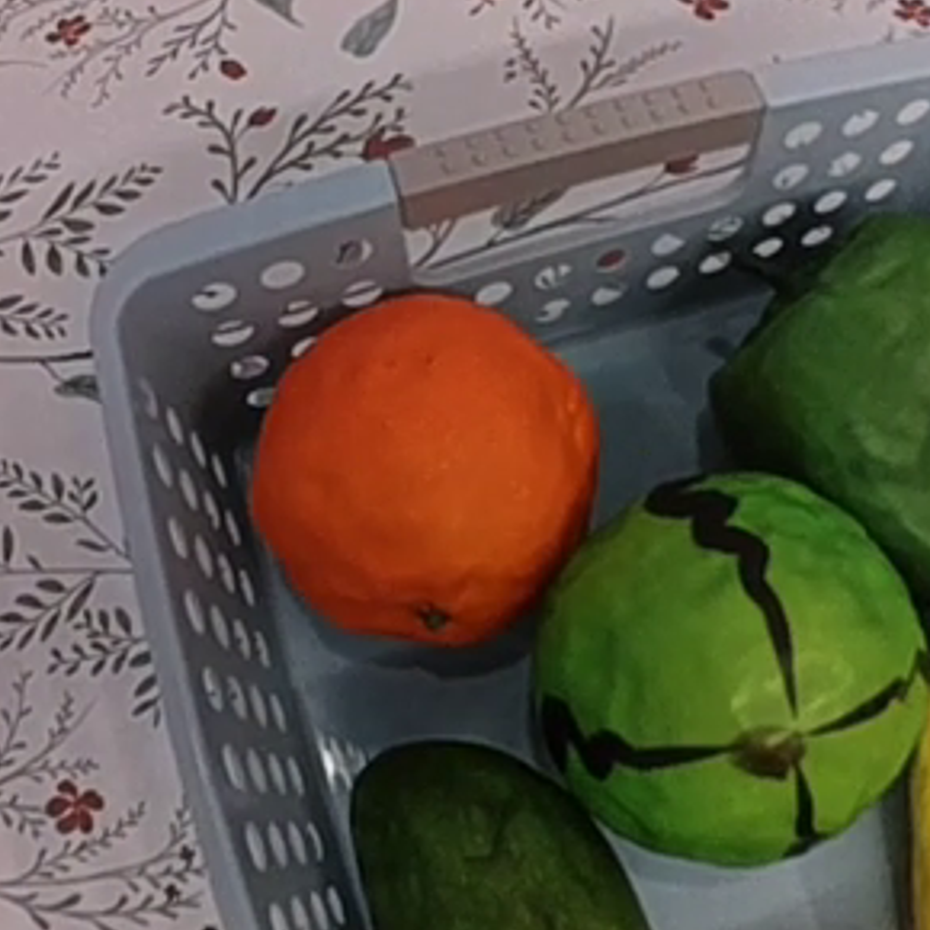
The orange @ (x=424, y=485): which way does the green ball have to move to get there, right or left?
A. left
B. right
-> A.
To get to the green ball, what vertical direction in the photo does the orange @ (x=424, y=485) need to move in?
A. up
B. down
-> B.
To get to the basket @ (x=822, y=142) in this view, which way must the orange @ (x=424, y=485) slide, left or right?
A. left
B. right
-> B.
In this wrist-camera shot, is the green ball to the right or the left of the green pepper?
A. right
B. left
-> B.
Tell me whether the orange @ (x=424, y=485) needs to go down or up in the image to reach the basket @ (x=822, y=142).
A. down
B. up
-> B.
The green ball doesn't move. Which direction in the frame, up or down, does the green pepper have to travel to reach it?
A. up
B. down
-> B.
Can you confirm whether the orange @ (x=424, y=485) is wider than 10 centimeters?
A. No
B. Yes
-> A.
